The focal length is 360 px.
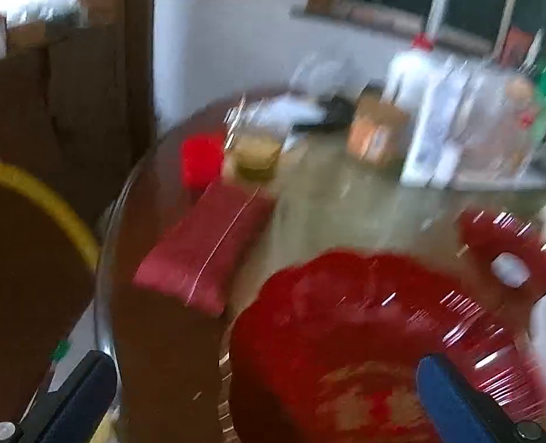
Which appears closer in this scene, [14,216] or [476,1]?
[14,216]

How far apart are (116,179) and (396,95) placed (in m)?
1.34

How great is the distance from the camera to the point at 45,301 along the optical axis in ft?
2.97

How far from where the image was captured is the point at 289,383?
207mm

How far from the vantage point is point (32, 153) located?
2.990ft

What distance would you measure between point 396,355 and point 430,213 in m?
0.27

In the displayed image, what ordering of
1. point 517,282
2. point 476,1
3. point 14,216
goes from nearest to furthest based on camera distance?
1. point 517,282
2. point 14,216
3. point 476,1

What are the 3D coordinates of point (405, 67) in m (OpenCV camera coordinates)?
(0.186, -0.219, 0.448)

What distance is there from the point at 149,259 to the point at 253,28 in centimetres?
157.9

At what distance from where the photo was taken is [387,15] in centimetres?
151.2

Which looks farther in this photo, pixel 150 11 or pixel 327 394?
pixel 150 11

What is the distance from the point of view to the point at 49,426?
2.45 inches

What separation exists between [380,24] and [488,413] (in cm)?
169.8

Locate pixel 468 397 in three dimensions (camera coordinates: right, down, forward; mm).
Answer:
(52, 45, 76)

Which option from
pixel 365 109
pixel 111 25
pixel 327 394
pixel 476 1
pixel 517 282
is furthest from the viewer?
pixel 476 1

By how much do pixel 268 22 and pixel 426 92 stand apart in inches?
54.86

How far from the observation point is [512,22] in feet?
4.21

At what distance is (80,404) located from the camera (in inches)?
2.99

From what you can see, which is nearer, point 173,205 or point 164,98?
point 173,205

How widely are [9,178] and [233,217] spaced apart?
72.9 centimetres

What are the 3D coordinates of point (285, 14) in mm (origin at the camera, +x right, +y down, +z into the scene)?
(60, -978, 1488)

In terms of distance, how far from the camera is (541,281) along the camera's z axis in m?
0.32

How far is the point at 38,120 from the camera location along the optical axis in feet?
2.98
